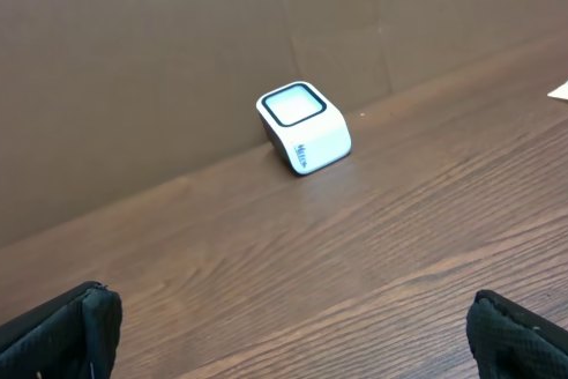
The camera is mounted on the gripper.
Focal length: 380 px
1. How much does the wrist need to advance for the fingertips to be even with the white barcode scanner at (305, 125)? In centimeters, please. Don't use digits.
Thirty-nine centimetres
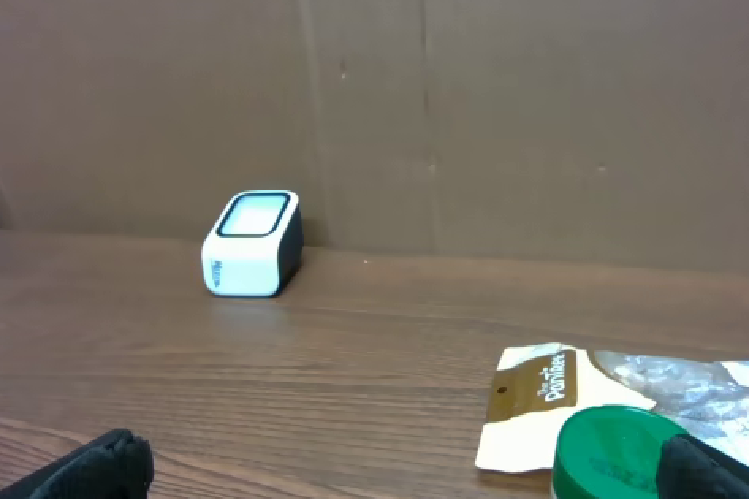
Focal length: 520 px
2. How much does the wrist need to advance for the fingertips to be even with the green lid at (613, 436)? In centimeters, please. Don't use digits.
Eleven centimetres
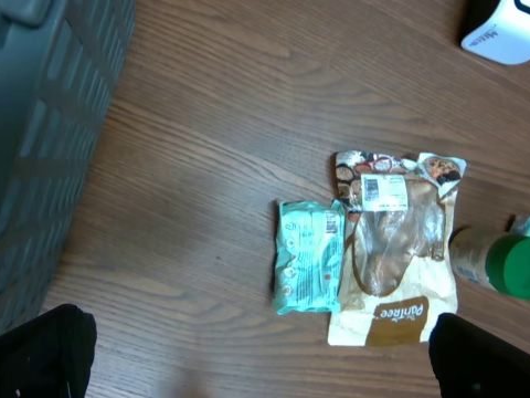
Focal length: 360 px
3. How much does the wrist need to advance for the fingertips to be even with the jar at (506, 261)? In centimeters, please. Don't use digits.
Twenty-three centimetres
